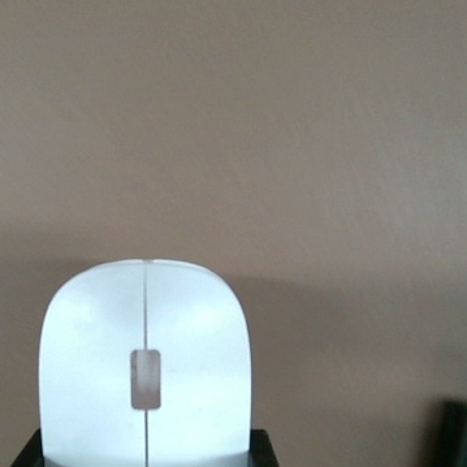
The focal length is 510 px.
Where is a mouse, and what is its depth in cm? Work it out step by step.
Location: (145, 345)
Edge pixels: (40, 424), (249, 424)
Size in pixels = 249 - 40 = 209 px
True size ≈ 5.8 cm
Distance = focal length × true size / size in pixels = 510 × 5.8 / 209 = 14.2 cm
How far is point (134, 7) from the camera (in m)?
0.18
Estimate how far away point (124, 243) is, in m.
0.19
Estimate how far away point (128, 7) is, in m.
0.18
